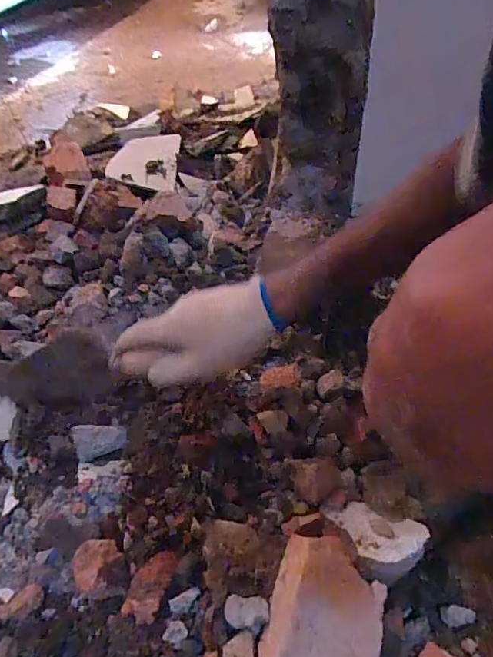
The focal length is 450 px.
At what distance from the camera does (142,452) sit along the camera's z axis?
1.687ft

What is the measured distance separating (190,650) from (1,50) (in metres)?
1.665

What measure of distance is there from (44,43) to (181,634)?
5.485ft

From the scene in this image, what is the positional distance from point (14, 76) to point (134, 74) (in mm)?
345

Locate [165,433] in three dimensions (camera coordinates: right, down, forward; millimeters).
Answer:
(-96, 125, 524)

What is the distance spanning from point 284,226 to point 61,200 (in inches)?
14.31

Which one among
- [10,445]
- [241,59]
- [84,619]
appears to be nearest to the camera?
[84,619]

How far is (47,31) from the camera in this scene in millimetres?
1487

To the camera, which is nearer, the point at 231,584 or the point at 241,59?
the point at 231,584

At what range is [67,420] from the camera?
54.6 cm

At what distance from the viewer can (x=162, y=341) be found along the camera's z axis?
1.448ft

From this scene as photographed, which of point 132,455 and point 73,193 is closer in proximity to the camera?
point 132,455

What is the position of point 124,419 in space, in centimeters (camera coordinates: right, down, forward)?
(-14.9, 11.3, 54.4)

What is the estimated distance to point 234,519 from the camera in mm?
453

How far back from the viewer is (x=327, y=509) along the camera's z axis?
1.485ft

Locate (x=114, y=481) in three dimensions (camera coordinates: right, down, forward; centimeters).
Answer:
(-14.9, 17.3, 49.4)

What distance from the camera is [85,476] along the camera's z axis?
1.655 ft

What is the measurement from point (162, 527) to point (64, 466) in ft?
0.478

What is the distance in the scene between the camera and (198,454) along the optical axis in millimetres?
504

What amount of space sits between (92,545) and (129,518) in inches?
1.74

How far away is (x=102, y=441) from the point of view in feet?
1.726

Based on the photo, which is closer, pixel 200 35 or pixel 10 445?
pixel 10 445

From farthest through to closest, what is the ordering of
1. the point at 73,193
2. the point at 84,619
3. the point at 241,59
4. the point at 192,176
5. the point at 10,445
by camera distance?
the point at 241,59 > the point at 192,176 > the point at 73,193 > the point at 10,445 > the point at 84,619
